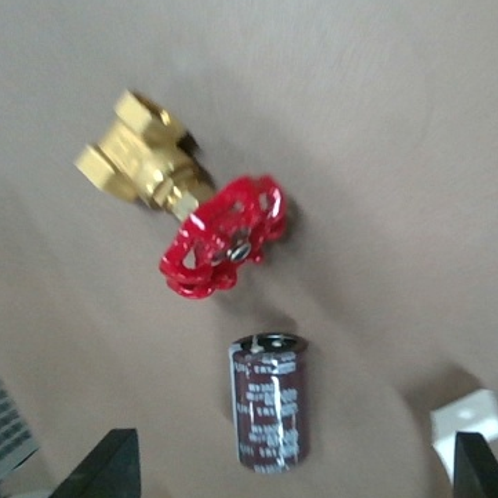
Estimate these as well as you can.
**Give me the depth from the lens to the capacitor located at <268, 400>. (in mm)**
Close to 197 mm.

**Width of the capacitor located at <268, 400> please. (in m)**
About 0.028 m, judging by the image.

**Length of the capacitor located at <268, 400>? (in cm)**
Estimated 5.2 cm.

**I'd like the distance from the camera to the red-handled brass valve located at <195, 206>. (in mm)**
Around 184 mm.

